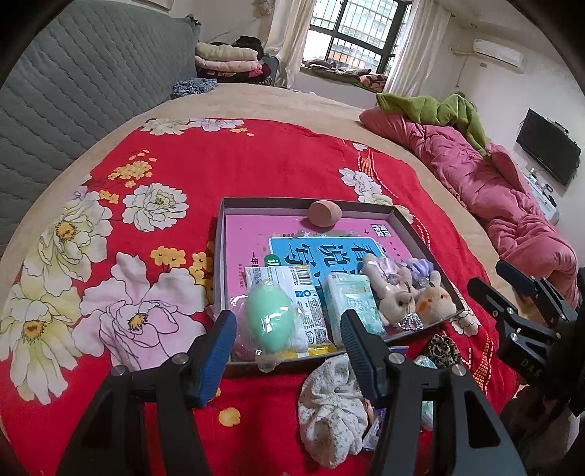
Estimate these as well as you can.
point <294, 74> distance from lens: 74 inches
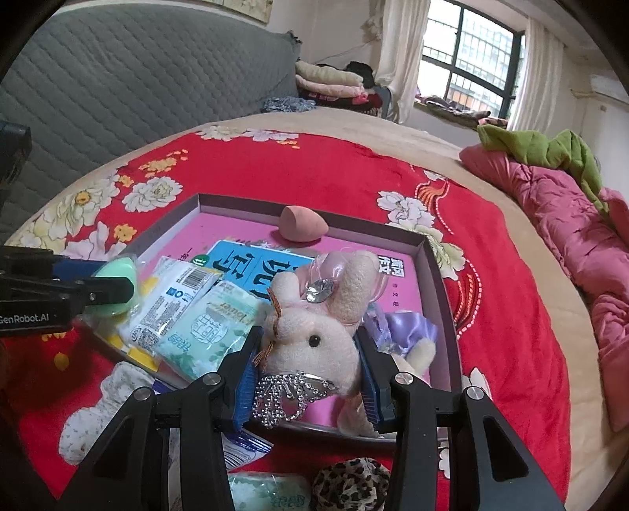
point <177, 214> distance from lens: 10 inches
